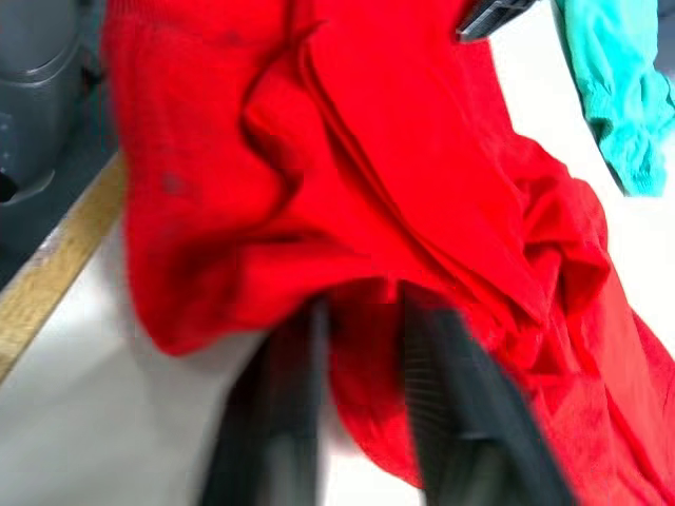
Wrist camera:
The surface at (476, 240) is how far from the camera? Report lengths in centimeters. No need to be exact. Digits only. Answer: 13
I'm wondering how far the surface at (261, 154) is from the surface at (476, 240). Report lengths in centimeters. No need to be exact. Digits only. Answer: 7
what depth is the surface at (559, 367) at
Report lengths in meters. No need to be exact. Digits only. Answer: 0.15
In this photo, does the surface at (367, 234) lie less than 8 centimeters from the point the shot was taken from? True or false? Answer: false
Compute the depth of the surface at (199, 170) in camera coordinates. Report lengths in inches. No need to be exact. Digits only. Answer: 3
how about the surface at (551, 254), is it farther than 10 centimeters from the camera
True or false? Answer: true
